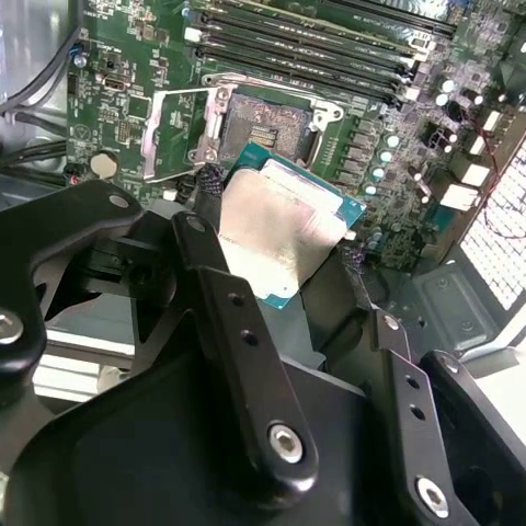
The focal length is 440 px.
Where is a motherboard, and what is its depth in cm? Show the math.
Position in the image: (367, 92)
Endpoints: (69, 135), (477, 135)
Span in pixels = 477 − 69 = 408 px
True span ≈ 29.8 cm
Depth = focal length × true span / span in pixels = 440 × 29.8 / 408 = 32.1 cm
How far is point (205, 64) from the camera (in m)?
0.29
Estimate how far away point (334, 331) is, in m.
0.13
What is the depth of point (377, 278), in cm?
36.8
